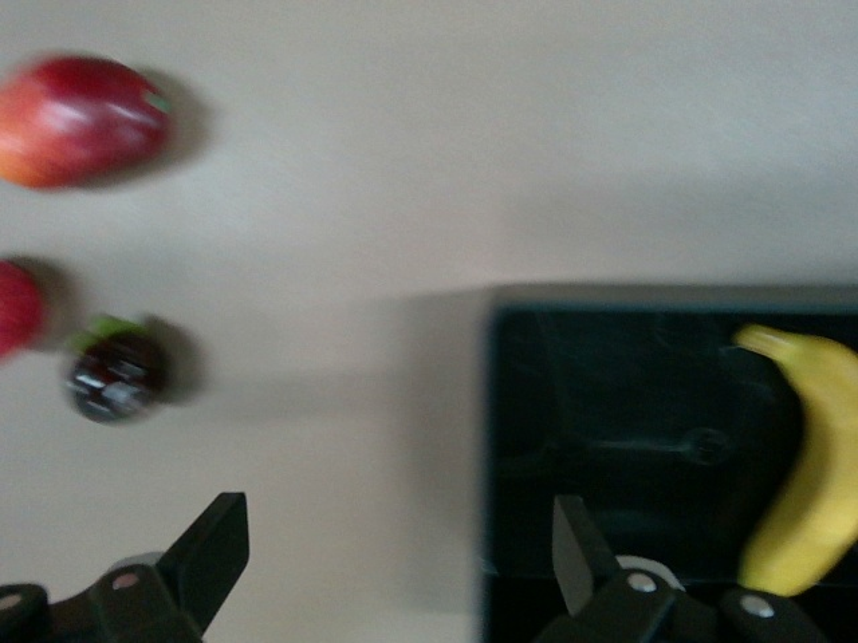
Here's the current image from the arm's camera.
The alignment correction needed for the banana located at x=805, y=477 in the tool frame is 253 millimeters right and 51 millimeters down.
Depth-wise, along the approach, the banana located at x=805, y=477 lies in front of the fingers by 168 millimeters.
